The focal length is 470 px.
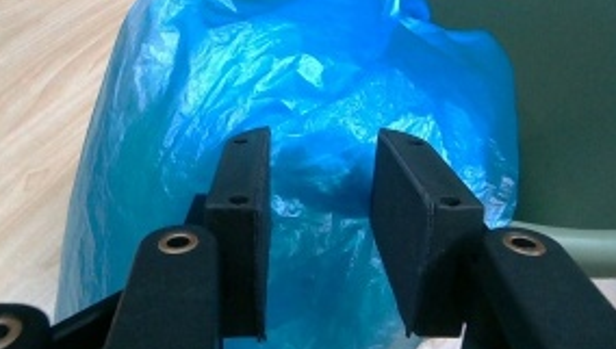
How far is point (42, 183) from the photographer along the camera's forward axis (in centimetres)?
32.1

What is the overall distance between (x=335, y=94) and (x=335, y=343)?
74 mm

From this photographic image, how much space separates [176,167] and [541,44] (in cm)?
21.4

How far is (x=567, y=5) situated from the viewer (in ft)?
0.795

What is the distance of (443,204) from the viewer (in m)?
0.078

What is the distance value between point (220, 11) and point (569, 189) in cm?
18.6

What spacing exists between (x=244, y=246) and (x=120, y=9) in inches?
16.43

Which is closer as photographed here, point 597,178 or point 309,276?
point 309,276

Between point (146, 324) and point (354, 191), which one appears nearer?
point (146, 324)

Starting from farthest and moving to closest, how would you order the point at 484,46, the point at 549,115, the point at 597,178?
the point at 549,115
the point at 597,178
the point at 484,46

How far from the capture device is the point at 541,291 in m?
0.064

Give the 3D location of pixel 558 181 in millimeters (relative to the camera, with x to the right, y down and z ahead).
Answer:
(124, 3, 242)

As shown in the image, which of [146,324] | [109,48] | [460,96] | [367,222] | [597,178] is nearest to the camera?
[146,324]

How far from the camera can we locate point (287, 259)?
5.01 inches

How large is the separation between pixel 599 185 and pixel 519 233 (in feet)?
0.567

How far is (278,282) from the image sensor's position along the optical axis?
0.123m

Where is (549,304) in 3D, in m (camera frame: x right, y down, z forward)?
(0.030, 0.016, 0.062)

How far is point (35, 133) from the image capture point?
34.1 centimetres

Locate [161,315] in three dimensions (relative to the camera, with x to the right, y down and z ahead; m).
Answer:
(-0.018, 0.017, 0.057)

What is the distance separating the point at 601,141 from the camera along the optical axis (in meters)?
0.228

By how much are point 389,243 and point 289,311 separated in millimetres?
43

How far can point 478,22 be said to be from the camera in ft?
0.866

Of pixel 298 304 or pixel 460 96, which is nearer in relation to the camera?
pixel 298 304
